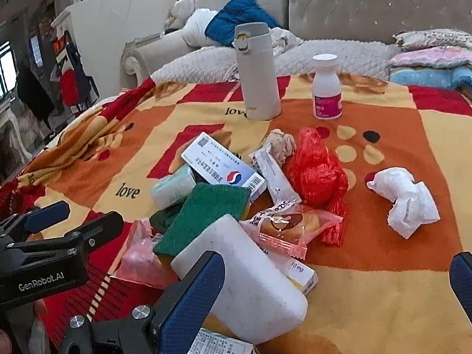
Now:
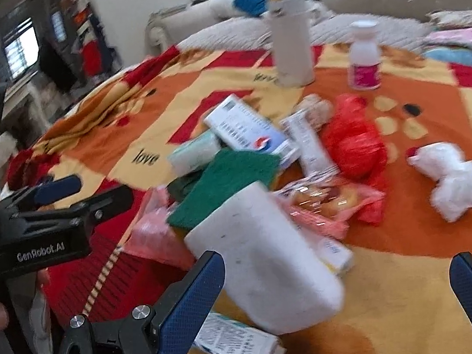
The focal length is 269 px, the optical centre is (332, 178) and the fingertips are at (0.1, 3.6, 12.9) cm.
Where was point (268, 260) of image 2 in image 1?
[242, 280]
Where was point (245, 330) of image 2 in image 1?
[226, 341]
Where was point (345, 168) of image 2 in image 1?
[307, 196]
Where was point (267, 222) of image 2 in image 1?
[239, 247]
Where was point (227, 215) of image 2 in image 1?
[205, 242]
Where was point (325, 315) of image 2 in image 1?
[292, 325]
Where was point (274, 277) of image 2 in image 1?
[247, 294]
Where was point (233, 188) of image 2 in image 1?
[210, 219]
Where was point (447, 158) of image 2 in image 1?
[399, 182]
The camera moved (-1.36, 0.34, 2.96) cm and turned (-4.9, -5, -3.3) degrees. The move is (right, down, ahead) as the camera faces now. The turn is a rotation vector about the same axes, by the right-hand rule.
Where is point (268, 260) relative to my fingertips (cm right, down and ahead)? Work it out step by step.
Same point in image 1: (242, 280)
Lens distortion: too large to triangulate
Estimated depth ~ 13.0 cm
Right of the camera ~ -3.3 cm
Down from the camera ~ 4.2 cm
From the fingertips = (right, down, depth) - fingertips = (-3.3, 4.2, 13.0) - (0.1, 3.6, 12.9) = (-3.4, 0.6, 0.1) cm
Between the fingers? maybe
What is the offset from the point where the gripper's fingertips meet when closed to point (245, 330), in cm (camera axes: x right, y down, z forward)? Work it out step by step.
Same point in image 1: (226, 341)
Lens distortion: too large to triangulate
Estimated depth ~ 14.0 cm
Right of the camera ~ -5.4 cm
Down from the camera ~ 9.3 cm
From the fingertips = (right, down, depth) - fingertips = (-5.4, 9.3, 14.0) - (0.1, 3.6, 12.9) = (-5.5, 5.7, 1.1) cm
Between the fingers? no
